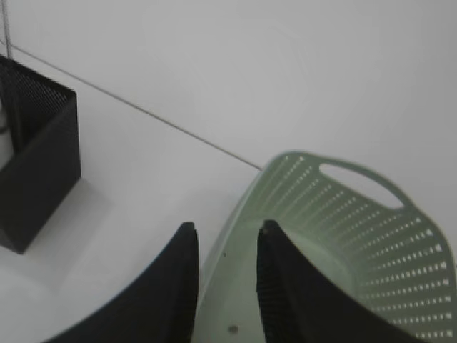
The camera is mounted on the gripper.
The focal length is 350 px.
**Question:** How far must the fingertips go to be at the pen holder at pixel (36, 158), in cm?
**Answer:** 12.2 cm

